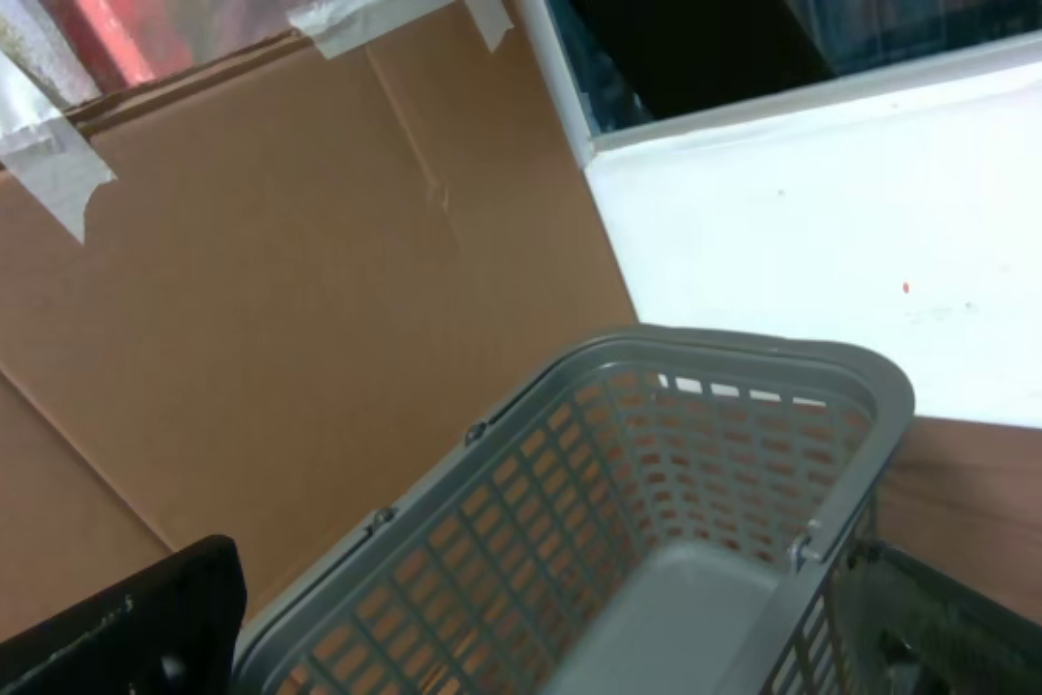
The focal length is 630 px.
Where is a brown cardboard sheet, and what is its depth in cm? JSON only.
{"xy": [340, 267], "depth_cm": 56.9}
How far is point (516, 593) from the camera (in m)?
0.532
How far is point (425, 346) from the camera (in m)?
0.638
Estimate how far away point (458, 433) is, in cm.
67.4
